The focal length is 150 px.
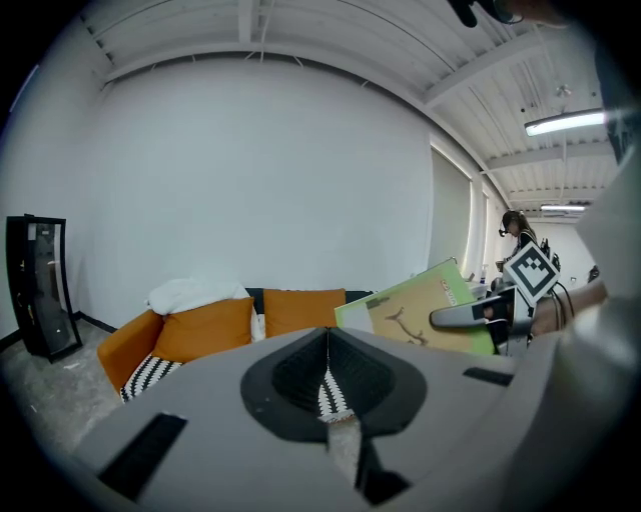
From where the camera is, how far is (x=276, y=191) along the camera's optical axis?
3.098 feet

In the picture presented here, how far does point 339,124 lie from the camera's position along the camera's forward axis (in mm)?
1013

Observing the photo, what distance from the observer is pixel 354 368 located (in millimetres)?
73

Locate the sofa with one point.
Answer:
(149, 370)

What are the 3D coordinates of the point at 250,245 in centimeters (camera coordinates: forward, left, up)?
(92.8, 46.3, 6.2)

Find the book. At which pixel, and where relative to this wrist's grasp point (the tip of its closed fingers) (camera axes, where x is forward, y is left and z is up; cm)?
(421, 309), offset (10.1, -15.1, -3.5)

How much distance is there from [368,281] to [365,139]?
122.7 centimetres

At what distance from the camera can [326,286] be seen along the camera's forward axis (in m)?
1.11

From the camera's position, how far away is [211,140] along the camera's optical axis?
75.8 cm

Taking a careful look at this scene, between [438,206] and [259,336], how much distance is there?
234.2 centimetres

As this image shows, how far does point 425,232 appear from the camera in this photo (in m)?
1.38

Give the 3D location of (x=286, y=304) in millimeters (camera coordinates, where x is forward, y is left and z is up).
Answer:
(849, 206, -291)

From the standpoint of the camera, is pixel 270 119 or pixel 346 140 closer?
pixel 270 119

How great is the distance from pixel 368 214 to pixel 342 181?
329mm

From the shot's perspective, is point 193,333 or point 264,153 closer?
point 193,333

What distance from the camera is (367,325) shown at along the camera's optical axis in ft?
0.84

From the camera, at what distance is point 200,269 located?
2.744 ft

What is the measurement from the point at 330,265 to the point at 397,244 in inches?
25.96

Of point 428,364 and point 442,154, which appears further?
point 442,154
